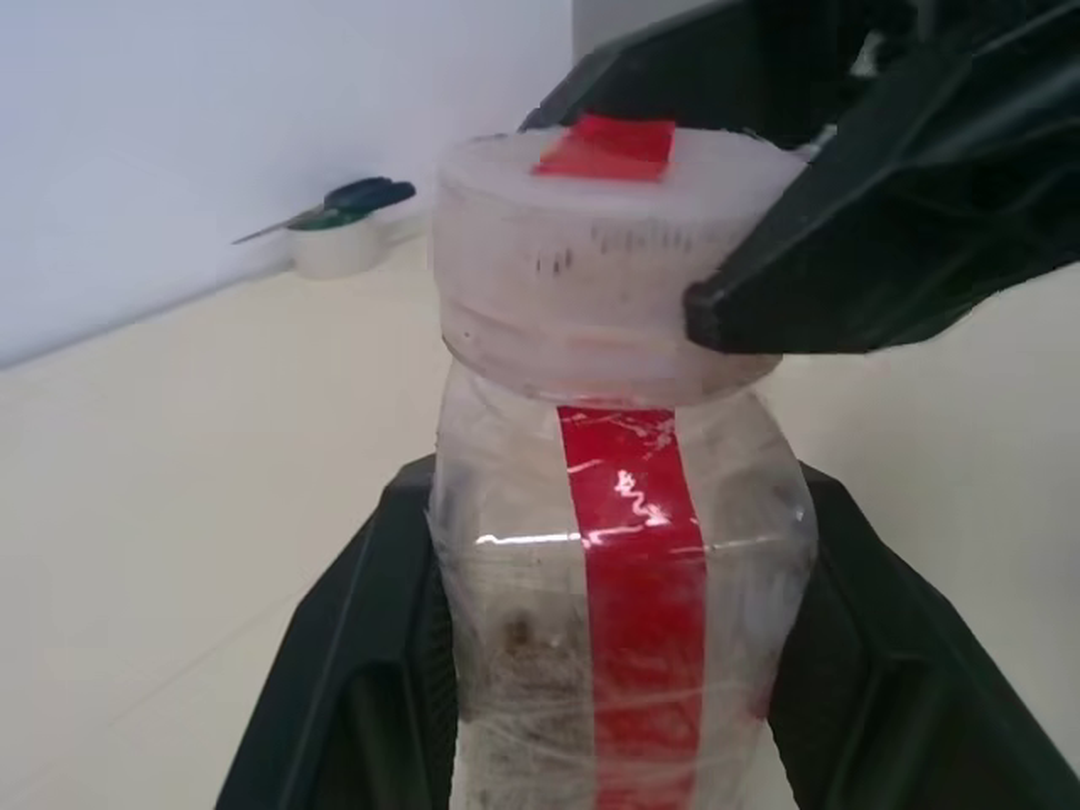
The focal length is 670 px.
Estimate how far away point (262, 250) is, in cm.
61.1
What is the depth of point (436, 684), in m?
0.06
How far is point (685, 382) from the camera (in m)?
0.06
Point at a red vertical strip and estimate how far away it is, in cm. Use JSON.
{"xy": [638, 527], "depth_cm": 6.0}
